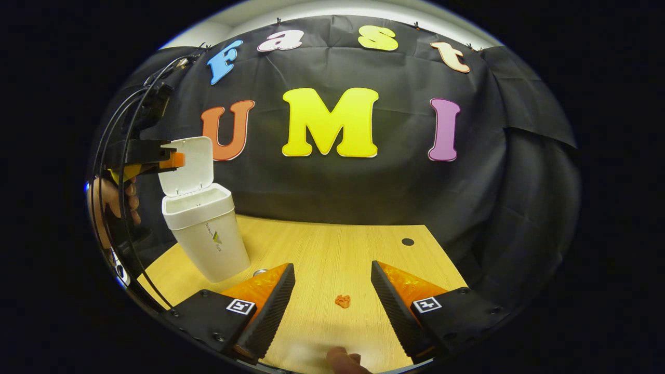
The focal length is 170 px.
Could you estimate how far the table located at <332, 249> is from the camera?
1. 47.2 inches
2. 23.5 inches

2.

Quick one: depth of the spot at pixel <390, 204>?
1. 13.1 inches
2. 56.2 inches
3. 27.2 inches

3.

Next: the small crumpled paper located at <342, 301> or the spot at pixel <363, 281>, which is closer to the camera?
1. the small crumpled paper located at <342, 301>
2. the spot at pixel <363, 281>

1.

From where this photo was taken, how far away is the spot at pixel <313, 154>?
1. 45.0 inches
2. 23.9 inches

2.

Looking at this photo, what's the depth of the white bin located at <208, 234>?
1. 60.2 inches
2. 12.7 inches
3. 27.7 inches

2.

how far the table located at <332, 249> from the small crumpled paper located at <342, 301>
1. 9.9 inches
2. 4.7 inches

1.

Report the depth value at the spot at pixel <236, 111>.
1. 22.2 inches
2. 42.8 inches

1.

